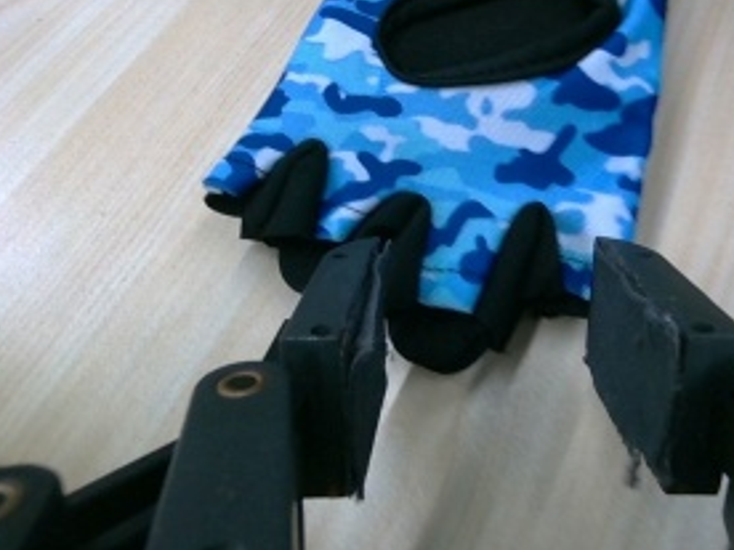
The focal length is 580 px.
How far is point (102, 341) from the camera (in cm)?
13.4
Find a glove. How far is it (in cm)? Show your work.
Pixel: (445, 136)
Edges: (323, 6), (633, 212)
Apparent size = sqrt((633 - 323)^2 + (212 - 6)^2) = 372 px
Actual size ≈ 8.7 cm
Distance = focal length * actual size / apparent size = 580 * 8.7 / 372 = 13.6 cm
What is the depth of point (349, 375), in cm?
7.2
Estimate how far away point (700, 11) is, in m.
0.16
